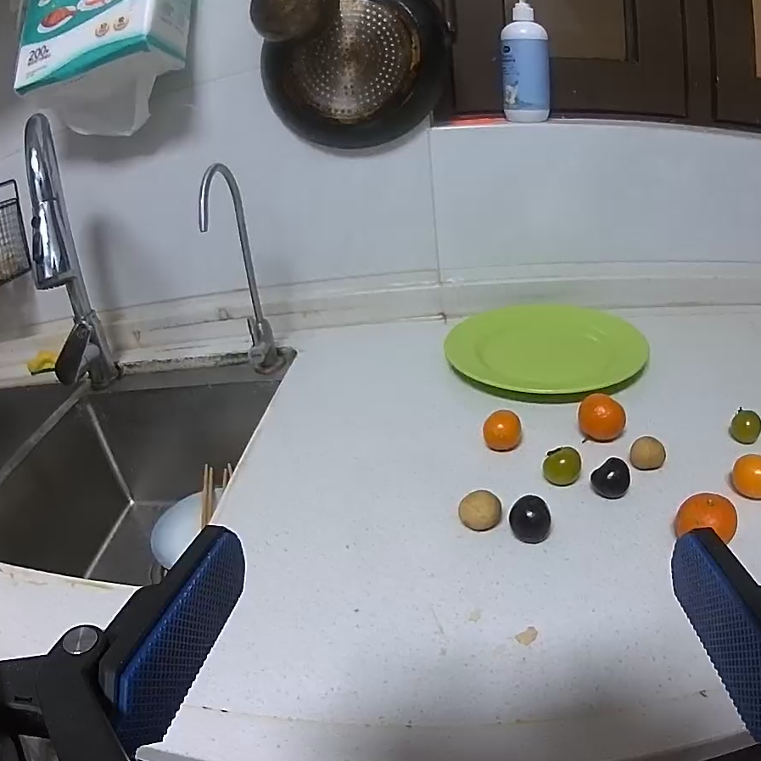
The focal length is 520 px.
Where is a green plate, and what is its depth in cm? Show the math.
Pixel: (517, 348)
Endpoints: (444, 350), (648, 350)
Size in the image = 648 - 444 = 204 px
Real size: about 21.6 cm
Depth = focal length * real size / size in the image = 520 * 21.6 / 204 = 55.1 cm
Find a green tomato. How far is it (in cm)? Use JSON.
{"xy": [560, 463], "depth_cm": 36.9}
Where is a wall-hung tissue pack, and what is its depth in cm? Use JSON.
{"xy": [108, 19], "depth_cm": 38.1}
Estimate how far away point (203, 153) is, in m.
0.577
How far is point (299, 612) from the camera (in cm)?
28.4
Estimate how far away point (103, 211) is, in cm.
60.0
